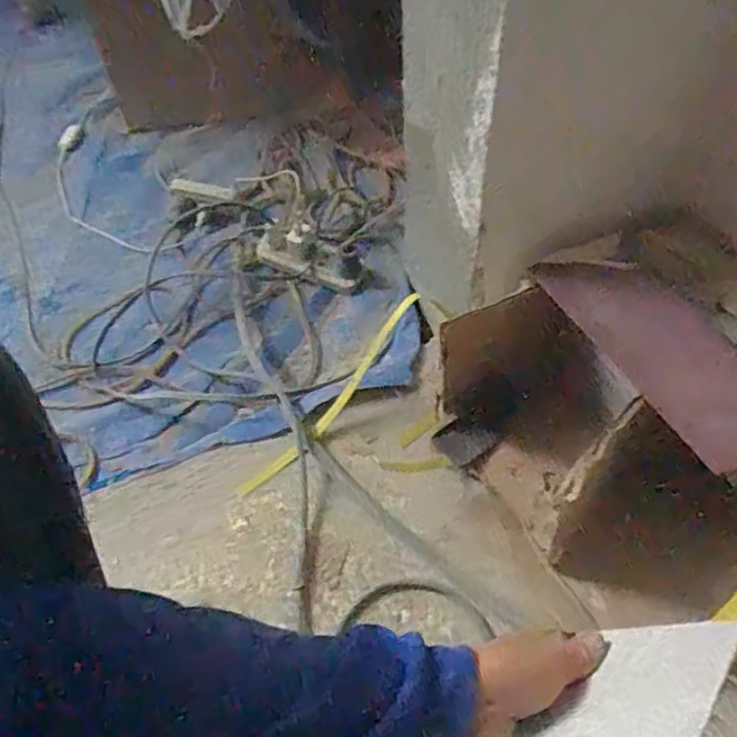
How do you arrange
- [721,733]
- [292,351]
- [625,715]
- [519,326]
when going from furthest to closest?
1. [292,351]
2. [519,326]
3. [721,733]
4. [625,715]

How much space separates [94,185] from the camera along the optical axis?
3.789 ft

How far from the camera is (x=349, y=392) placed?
0.73 m

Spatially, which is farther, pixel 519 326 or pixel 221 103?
pixel 221 103

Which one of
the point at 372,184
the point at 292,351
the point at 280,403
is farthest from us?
the point at 372,184

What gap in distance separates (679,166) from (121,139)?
3.100 feet

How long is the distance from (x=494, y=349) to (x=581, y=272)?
11.9cm

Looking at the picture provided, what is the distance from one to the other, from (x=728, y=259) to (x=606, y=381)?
16.4 cm

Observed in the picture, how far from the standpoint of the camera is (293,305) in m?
0.90

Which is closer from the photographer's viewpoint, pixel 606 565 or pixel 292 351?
pixel 606 565

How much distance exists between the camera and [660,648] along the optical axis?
39.8 cm

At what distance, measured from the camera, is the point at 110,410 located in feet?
2.66

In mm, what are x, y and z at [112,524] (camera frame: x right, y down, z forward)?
(-263, 160, 678)

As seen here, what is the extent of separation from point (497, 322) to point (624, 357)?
13.0cm

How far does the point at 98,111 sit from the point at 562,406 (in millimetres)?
981

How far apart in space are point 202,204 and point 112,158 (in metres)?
0.31

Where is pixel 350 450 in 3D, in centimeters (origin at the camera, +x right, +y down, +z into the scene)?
(-1.9, 8.9, 70.7)

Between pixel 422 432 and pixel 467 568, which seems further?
pixel 422 432

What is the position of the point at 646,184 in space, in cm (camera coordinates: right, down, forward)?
(27.7, -18.4, 63.0)

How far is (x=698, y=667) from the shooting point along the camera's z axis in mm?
360

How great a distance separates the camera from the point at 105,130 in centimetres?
115.3

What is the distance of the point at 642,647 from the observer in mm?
409

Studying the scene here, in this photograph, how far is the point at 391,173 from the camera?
3.274 ft
